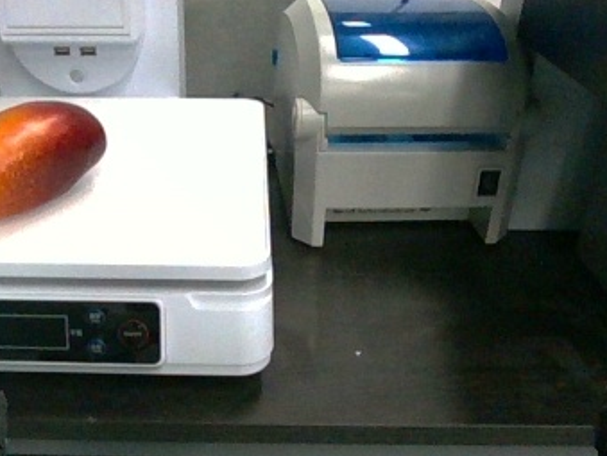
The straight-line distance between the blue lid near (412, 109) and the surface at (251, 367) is 23.0 cm.
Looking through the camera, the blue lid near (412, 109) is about 53.1 cm away.
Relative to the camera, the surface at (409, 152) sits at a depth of 54.8 cm.
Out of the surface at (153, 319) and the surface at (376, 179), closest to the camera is the surface at (153, 319).
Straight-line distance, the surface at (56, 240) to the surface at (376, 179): 25.8 cm.
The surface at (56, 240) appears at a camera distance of 39.1 cm.
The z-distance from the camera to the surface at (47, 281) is 37.7 cm.
